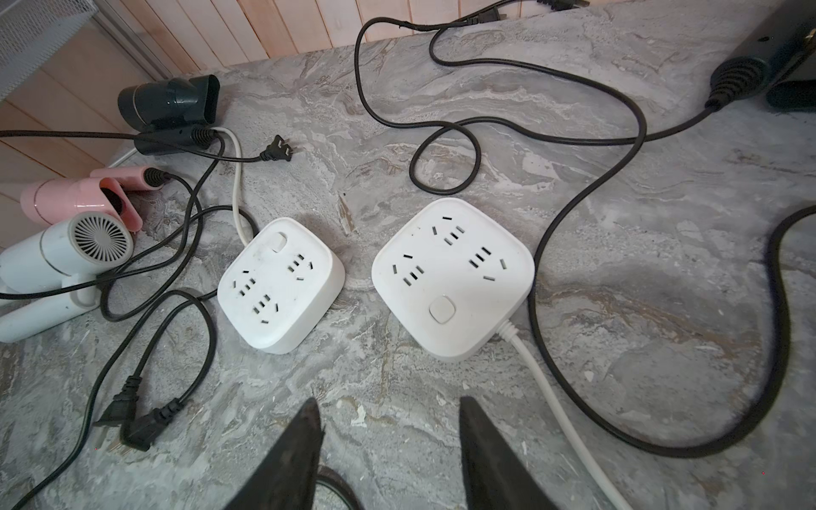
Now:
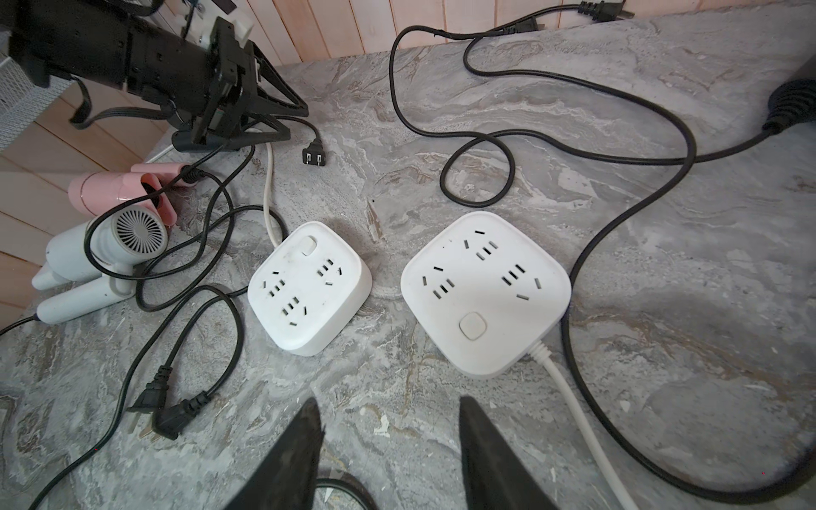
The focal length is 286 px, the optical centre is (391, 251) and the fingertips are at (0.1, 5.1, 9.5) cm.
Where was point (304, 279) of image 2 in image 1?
[275, 275]
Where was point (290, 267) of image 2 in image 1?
[260, 265]
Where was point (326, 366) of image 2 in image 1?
[301, 362]
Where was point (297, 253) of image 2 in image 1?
[267, 250]
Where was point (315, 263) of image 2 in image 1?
[286, 259]
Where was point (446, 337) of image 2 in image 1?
[417, 323]
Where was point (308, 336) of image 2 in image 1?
[280, 333]
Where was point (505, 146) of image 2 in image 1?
[471, 134]
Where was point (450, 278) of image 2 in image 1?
[419, 265]
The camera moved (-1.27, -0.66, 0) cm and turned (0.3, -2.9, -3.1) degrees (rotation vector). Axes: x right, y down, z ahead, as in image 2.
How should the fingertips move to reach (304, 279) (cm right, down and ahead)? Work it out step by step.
In image 1: (275, 275)
Lens distortion: small
With the camera's turn undone = (275, 275) rotated by (-0.3, 2.9, 3.1) degrees = (290, 270)
Parallax in x = 290 - 304 = -14 px
Pixels from centre = 290 - 391 = -101 px
Depth = (focal length * move right - pixels from centre * move ahead) / parallax = (286 * (-1.27) - (-101) * 0) / (-14) = (-363.22 - 0) / (-14) = -363.22 / (-14) = 25.9 cm
Right of the camera ~ -7.8 cm
Down from the camera ~ 2.3 cm
Offset = (right, down, depth) - fingertips = (-7.8, 2.3, 25.9) - (0.1, 5.1, 9.5) = (-7.9, -2.8, 16.4) cm
If I closed now, would that point be between the fingertips? no
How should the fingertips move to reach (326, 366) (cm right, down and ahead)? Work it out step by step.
In image 1: (301, 362)
Lens distortion: small
With the camera's turn undone = (301, 362) rotated by (-0.3, 2.9, 3.1) degrees = (311, 357)
Parallax in x = 311 - 326 = -15 px
Pixels from centre = 311 - 391 = -80 px
Depth = (focal length * move right - pixels from centre * move ahead) / parallax = (286 * (-1.27) - (-80) * 0) / (-15) = (-363.22 - 0) / (-15) = -363.22 / (-15) = 24.2 cm
Right of the camera ~ -5.5 cm
Down from the camera ~ 9.1 cm
Offset = (right, down, depth) - fingertips = (-5.5, 9.1, 24.2) - (0.1, 5.1, 9.5) = (-5.6, 4.0, 14.7) cm
If I closed now, would that point be between the fingertips? no
